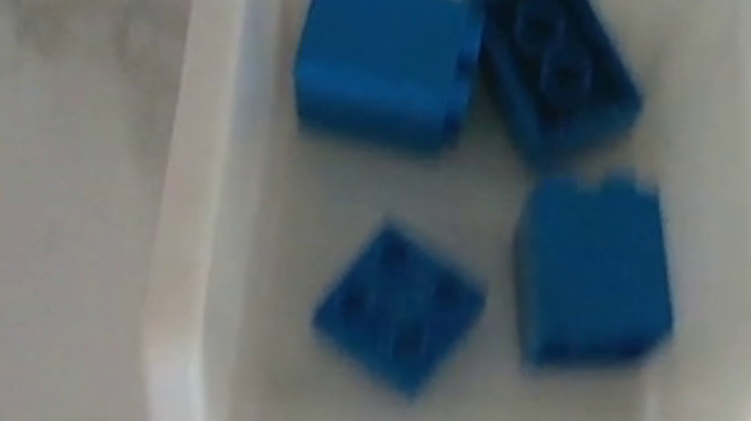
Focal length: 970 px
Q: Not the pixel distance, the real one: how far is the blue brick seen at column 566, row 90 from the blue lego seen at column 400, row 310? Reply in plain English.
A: In the real scene, the blue brick seen at column 566, row 90 and the blue lego seen at column 400, row 310 are separated by 7.4 cm, point to point.
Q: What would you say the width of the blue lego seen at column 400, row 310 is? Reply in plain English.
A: The physical width of the blue lego seen at column 400, row 310 comes out to 3.2 cm.
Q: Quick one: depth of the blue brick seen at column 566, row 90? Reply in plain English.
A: Along the camera's viewing axis, the blue brick seen at column 566, row 90 is 25.1 cm out.
